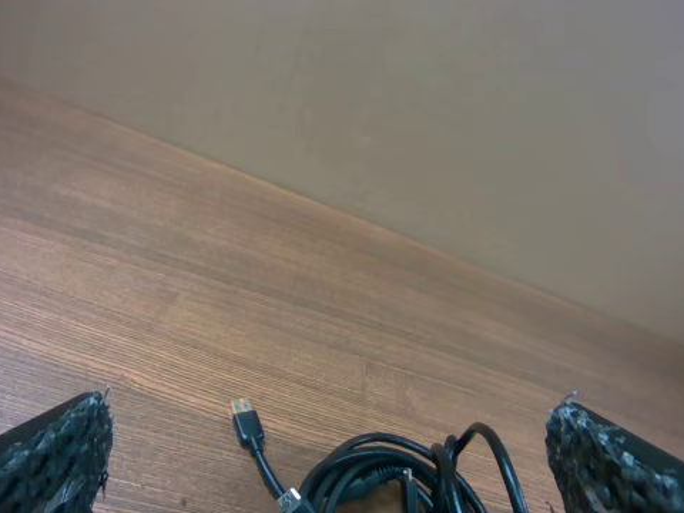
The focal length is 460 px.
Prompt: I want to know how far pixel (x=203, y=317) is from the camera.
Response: About 354 mm.

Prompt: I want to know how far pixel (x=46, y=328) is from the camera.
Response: About 289 mm.

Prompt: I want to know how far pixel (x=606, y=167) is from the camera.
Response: About 593 mm.

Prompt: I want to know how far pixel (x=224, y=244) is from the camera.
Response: About 450 mm.

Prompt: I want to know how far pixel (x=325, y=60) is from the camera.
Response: About 544 mm.

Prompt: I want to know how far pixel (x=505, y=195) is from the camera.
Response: About 617 mm.

